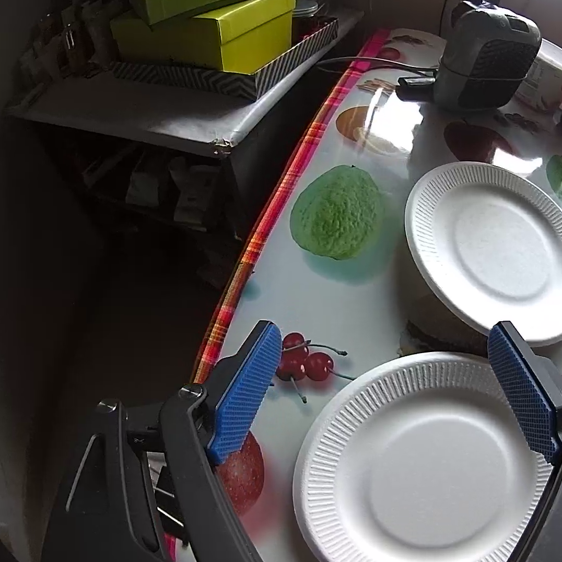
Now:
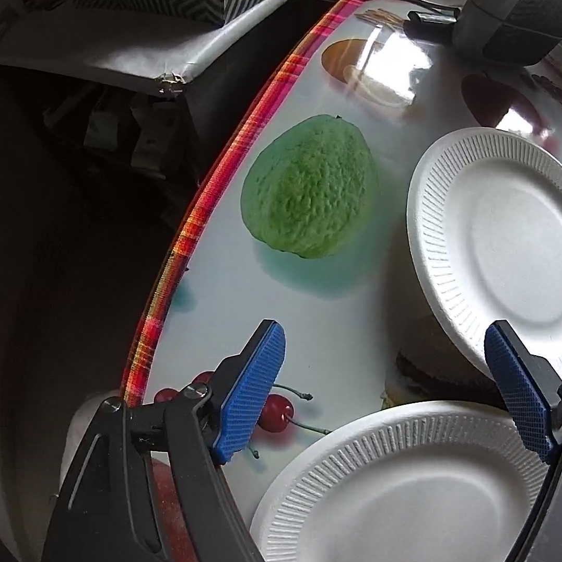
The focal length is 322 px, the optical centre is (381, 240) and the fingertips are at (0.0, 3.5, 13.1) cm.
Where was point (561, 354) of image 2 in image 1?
[540, 322]
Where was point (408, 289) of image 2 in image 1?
[412, 277]
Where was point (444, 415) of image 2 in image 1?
[445, 361]
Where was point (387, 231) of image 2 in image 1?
[393, 240]
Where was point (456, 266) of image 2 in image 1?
[445, 260]
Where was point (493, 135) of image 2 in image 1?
[468, 166]
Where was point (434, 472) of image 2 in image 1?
[444, 414]
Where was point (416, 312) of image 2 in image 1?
[419, 292]
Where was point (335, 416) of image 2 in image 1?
[363, 368]
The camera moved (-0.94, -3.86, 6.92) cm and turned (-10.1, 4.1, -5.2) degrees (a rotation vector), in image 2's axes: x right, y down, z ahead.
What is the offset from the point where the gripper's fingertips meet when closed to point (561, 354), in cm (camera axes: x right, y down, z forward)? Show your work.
Same point in image 1: (540, 322)
Lens distortion: too large to triangulate
Estimated depth ≈ 16.2 cm
Right of the camera ≈ 10.8 cm
Down from the camera ≈ 6.8 cm
Offset = (right, down, depth) - fingertips = (10.8, 6.8, 16.2) - (0.0, 3.5, 13.1) = (10.8, 3.3, 3.1) cm
Between the fingers? no
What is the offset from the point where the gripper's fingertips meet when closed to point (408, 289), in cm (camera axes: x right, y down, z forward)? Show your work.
Same point in image 1: (412, 277)
Lens distortion: small
Corrected for the turn = (412, 277) rotated by (10.1, -4.1, 5.2) degrees = (388, 222)
Parallax in y = 222 - 289 = -67 px
Pixels from centre = 222 - 240 = -18 px
Depth = (focal length · move down - pixels from centre · move ahead) / parallax = (322 · (-3.86) - (-18) · 6.92) / (-67) = (-1242.92 - (-124.56)) / (-67) = -1118.36 / (-67) = 16.7 cm
Right of the camera = (x - centre x) · depth / focal length = (408 - 381) · 16.7 / 322 = 1.4 cm
Down from the camera = (y - centre y) · depth / focal length = (289 - 240) · 16.7 / 322 = 2.5 cm
Offset = (right, down, depth) - fingertips = (1.4, 2.5, 16.7) - (0.0, 3.5, 13.1) = (1.4, -1.0, 3.6) cm
Between the fingers? no
